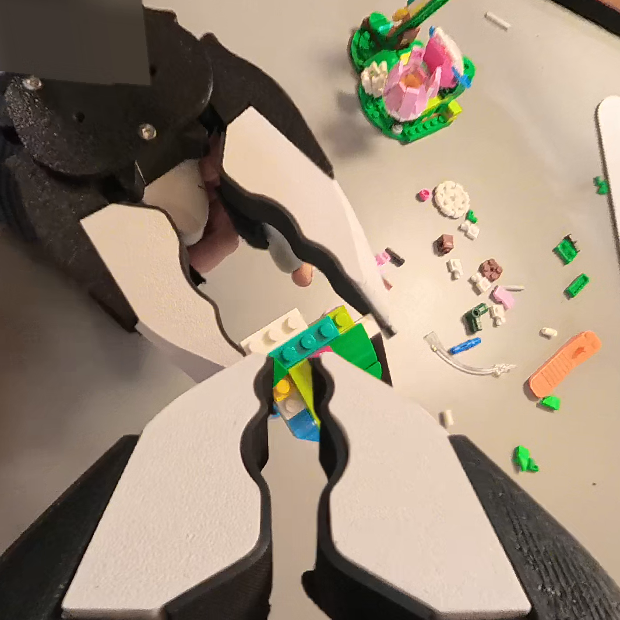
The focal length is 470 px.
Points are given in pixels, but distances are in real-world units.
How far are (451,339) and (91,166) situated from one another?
241mm

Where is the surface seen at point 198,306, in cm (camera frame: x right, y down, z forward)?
(-3.8, 0.0, 16.1)

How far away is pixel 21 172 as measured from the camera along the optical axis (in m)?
0.168

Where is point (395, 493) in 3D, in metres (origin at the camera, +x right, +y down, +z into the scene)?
(0.015, 0.033, 0.078)

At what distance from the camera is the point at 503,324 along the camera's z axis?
1.123 ft

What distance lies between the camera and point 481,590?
0.061 m

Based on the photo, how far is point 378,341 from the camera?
0.580 ft

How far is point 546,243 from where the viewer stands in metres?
0.386

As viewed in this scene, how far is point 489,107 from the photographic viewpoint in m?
0.420

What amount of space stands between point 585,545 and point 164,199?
0.330 m

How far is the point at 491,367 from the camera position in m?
0.325

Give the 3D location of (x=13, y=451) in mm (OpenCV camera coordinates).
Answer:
(-142, 69, 212)

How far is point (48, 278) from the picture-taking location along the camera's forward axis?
251 mm

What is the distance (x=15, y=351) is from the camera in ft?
0.757
